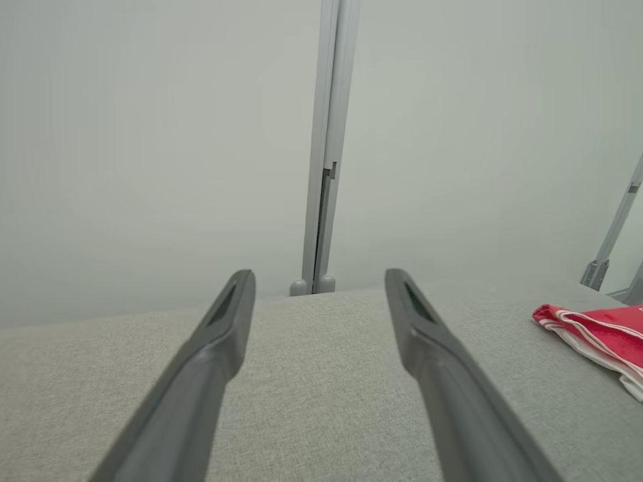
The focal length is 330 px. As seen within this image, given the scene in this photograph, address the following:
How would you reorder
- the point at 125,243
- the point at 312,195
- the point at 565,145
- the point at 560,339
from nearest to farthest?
the point at 560,339, the point at 125,243, the point at 312,195, the point at 565,145

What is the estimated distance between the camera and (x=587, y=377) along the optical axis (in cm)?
30.9

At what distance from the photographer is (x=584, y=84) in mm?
784

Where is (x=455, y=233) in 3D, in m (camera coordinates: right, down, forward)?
(0.343, -0.019, 0.836)

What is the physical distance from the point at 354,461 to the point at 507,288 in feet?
1.347

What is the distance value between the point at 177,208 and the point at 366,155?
0.379 m

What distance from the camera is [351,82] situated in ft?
2.024

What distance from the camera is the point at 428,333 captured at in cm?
7.7

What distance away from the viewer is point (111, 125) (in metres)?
0.506

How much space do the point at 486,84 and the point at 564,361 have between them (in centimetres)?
60.2

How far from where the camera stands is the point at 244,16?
0.516 metres

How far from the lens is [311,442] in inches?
8.85

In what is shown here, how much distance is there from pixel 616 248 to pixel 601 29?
69.1 centimetres

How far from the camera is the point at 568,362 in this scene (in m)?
0.328

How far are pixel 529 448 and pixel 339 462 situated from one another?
0.198 metres

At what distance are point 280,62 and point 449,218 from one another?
52.1cm

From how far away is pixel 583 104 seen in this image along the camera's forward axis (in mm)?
806

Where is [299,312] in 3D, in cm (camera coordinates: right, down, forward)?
(-2.7, 8.7, 39.6)

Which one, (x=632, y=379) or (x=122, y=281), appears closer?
(x=632, y=379)

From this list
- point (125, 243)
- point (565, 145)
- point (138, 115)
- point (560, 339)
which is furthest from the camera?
point (565, 145)

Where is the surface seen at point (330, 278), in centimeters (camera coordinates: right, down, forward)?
(2.1, 8.7, 76.3)

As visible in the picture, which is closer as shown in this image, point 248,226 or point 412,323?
point 412,323

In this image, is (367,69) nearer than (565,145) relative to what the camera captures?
Yes
